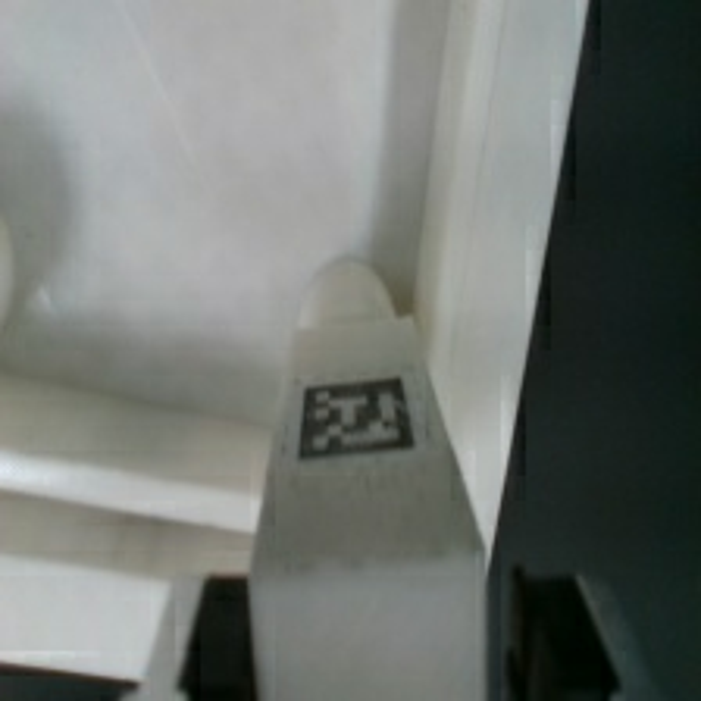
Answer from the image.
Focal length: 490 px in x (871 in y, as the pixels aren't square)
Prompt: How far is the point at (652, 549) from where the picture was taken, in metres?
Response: around 0.190 metres

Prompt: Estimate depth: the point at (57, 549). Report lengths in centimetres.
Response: around 13.4 centimetres

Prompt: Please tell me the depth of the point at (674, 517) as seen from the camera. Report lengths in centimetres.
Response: around 18.8 centimetres

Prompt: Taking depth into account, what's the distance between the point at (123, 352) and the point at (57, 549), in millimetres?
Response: around 35 millimetres

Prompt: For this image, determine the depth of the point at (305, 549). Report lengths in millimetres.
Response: around 62 millimetres

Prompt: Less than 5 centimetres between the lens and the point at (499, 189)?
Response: nope

